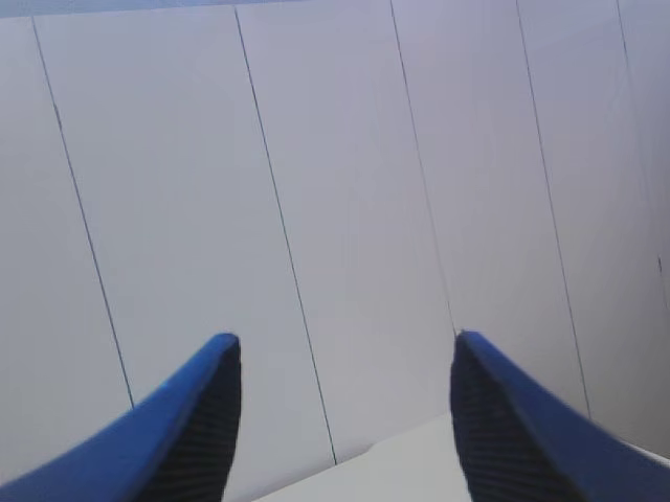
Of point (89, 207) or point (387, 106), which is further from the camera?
point (387, 106)

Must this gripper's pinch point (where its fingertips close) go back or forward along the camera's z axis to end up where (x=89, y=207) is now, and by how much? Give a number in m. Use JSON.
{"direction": "forward", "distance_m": 0.897}

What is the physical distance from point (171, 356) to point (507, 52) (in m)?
1.12

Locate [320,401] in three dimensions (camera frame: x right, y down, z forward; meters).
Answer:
(-0.036, 0.396, 1.220)

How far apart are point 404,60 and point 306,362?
2.504 ft

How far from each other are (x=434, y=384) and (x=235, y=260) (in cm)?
61.6

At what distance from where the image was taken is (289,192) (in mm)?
1168

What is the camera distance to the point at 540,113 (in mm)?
1428

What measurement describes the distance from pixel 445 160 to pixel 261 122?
1.588 ft

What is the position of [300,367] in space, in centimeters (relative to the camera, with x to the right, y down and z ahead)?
(-8.2, 31.2, 119.7)

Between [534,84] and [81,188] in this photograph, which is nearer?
[81,188]

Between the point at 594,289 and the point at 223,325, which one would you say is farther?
the point at 594,289

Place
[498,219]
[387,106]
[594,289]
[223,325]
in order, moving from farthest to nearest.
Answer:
[594,289] → [498,219] → [387,106] → [223,325]

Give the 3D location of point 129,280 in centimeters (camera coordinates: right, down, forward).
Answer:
(-41.9, 9.6, 105.1)

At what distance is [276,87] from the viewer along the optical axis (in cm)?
114.5

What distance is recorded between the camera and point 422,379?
1322mm

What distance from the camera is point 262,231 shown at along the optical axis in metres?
1.15

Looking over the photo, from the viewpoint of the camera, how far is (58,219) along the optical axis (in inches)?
39.28

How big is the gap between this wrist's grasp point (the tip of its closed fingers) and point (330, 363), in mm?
1138

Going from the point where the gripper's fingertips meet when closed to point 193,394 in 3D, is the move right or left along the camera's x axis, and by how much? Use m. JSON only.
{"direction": "left", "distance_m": 0.028}

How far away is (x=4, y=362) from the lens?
0.97 metres

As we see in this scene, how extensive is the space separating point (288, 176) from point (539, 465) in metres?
1.11

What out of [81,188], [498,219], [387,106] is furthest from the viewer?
[498,219]

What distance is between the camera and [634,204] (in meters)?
1.58

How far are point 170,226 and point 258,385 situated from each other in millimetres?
404

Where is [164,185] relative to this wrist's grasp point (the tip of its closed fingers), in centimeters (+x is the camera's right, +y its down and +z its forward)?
(-35.6, -13.0, 94.6)

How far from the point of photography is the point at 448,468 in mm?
1109
